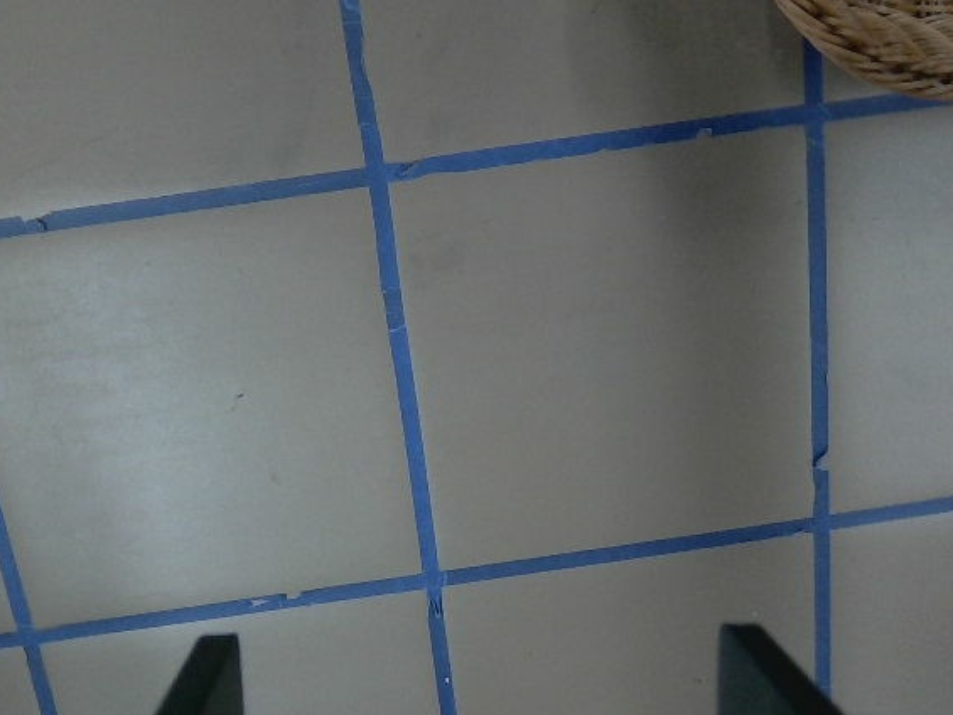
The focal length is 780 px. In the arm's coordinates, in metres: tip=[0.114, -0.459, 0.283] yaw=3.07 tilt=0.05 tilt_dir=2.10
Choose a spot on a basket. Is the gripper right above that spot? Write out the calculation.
Basket: at (876, 17)
Spot straight below the gripper: (423, 388)
Offset right in the picture ≈ 0.230 m
Offset up in the picture ≈ 0.188 m
Picture right, in the arm's axes = (cos(yaw), sin(yaw)) = (cos(3.07), sin(3.07)) = (-0.997, 0.072)
Picture up, in the arm's axes = (-sin(yaw), cos(yaw)) = (-0.072, -0.997)
Move = offset right × picture right + offset up × picture up = 0.230 × (-0.997, 0.072) + 0.188 × (-0.072, -0.997) = (-0.243, -0.171) m
New position = tip + move = (0.114, -0.459) + (-0.243, -0.171) = (-0.129, -0.630) m
Distance to move = √((-0.243)² + (-0.171)²) = 0.297 m
Lined up (within 0.02 m)? 0.297 ≥ 0.02, so no
